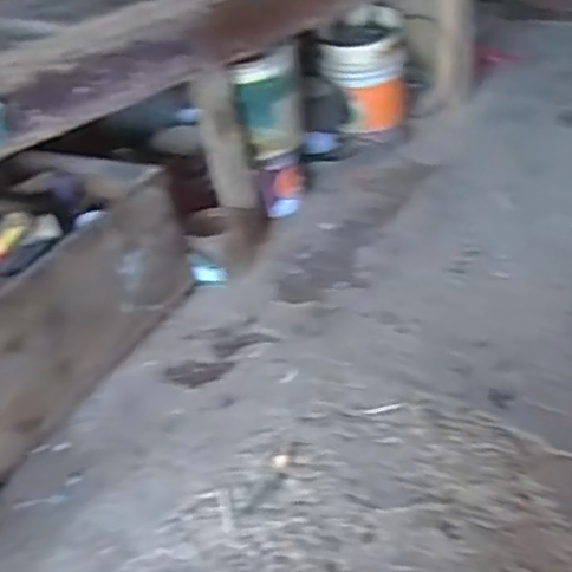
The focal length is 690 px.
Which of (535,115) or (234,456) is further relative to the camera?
(535,115)

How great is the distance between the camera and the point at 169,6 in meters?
0.972

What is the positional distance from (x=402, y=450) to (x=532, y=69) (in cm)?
119.7

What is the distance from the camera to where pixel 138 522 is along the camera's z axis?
85.5cm

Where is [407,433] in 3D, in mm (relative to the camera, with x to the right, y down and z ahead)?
(156, 188, 868)

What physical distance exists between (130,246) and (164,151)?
1.069 ft

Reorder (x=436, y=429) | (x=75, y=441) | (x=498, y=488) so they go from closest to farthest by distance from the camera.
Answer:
(x=498, y=488) → (x=436, y=429) → (x=75, y=441)

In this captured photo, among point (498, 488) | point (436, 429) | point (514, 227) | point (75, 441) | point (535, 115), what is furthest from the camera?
point (535, 115)

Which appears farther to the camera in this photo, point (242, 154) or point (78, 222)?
point (242, 154)

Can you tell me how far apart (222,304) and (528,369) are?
50.6 cm

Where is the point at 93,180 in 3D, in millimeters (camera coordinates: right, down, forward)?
(-282, -160, 1119)

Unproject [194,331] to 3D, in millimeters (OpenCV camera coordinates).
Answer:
(-135, 71, 1121)

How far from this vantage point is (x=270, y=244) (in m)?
1.280

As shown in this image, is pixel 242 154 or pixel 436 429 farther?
pixel 242 154

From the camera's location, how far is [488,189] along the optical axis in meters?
1.283

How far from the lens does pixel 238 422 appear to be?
953 millimetres

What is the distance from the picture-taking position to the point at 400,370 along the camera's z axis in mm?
956

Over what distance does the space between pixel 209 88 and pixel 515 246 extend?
56.2 centimetres

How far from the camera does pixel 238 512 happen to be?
838mm

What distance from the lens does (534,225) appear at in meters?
1.168

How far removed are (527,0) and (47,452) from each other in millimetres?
2090

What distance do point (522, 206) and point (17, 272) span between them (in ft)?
2.692

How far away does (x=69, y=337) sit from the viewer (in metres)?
0.990
